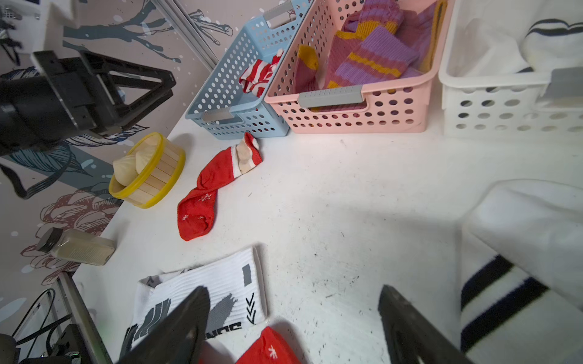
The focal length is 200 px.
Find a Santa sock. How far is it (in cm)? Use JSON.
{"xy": [235, 161], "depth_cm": 37.9}
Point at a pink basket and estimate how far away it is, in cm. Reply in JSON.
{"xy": [393, 111], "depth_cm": 23.8}
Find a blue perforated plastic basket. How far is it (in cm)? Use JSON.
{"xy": [227, 111], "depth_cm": 32.4}
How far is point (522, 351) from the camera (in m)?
0.127
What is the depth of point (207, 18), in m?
0.641
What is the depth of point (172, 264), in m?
0.347
